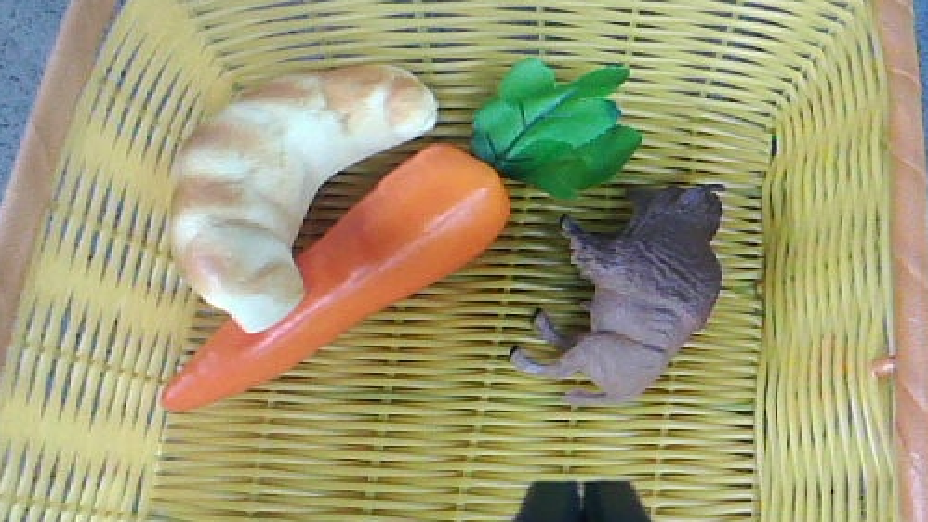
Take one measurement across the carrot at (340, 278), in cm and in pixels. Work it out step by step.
True size ~ 14.3 cm
Endpoints: (162, 403), (494, 171)
Apparent size = sqrt((494 - 162)**2 + (403 - 171)**2) = 405 px
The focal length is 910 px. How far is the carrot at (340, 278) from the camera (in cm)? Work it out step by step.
Distance = focal length * true size / apparent size = 910 * 14.3 / 405 = 32.1 cm
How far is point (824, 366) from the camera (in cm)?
31.1
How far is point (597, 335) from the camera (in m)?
0.33
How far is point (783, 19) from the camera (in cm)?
34.0
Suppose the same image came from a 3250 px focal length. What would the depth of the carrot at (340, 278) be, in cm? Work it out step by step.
Distance = focal length * true size / apparent size = 3250 * 14.3 / 405 = 114.8 cm
